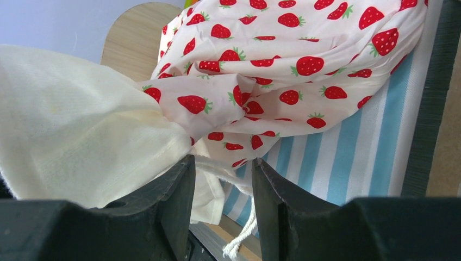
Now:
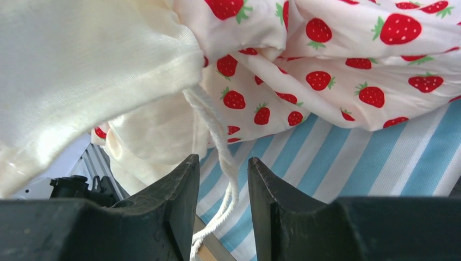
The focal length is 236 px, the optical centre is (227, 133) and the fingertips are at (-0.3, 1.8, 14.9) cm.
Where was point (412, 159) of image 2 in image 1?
[377, 117]
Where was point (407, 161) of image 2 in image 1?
[375, 120]
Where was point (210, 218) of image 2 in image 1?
[244, 222]
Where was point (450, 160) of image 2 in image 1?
[403, 106]
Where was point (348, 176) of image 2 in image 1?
[334, 153]
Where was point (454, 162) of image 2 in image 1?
[406, 107]
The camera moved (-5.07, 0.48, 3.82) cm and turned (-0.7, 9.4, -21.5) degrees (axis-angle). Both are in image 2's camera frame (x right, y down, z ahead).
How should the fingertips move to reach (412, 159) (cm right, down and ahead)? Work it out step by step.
In image 1: (377, 117)
Lens distortion: small
Corrected for the turn = (377, 117) rotated by (0.7, -9.4, 21.5) degrees = (324, 160)
Disparity in x = 324 − 412 = -88 px
Pixels from centre = 324 − 227 = 97 px
Depth = (focal length × move right − pixels from centre × move ahead) ÷ disparity = (236 × (-5.07) − 97 × 3.82) ÷ (-88) = (-1196.52 − 370.54) ÷ (-88) = -1567.06 ÷ (-88) = 17.8 cm
Right of the camera ≈ 14.1 cm
Down from the camera ≈ 2.0 cm
Offset = (right, down, depth) − fingertips = (14.1, 2.0, 17.8) − (-0.3, 1.8, 14.9) = (14.4, 0.2, 2.9) cm
Between the fingers? no
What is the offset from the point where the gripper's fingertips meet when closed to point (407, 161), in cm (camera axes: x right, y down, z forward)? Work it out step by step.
In image 1: (375, 120)
Lens distortion: small
Corrected for the turn = (375, 120) rotated by (0.7, -9.4, 21.5) degrees = (322, 162)
Disparity in x = 322 − 407 = -85 px
Pixels from centre = 322 − 227 = 95 px
Depth = (focal length × move right − pixels from centre × move ahead) ÷ disparity = (236 × (-5.07) − 95 × 3.82) ÷ (-85) = (-1196.52 − 362.9) ÷ (-85) = -1559.42 ÷ (-85) = 18.3 cm
Right of the camera ≈ 14.1 cm
Down from the camera ≈ 2.2 cm
Offset = (right, down, depth) − fingertips = (14.1, 2.2, 18.3) − (-0.3, 1.8, 14.9) = (14.4, 0.4, 3.4) cm
Between the fingers? no
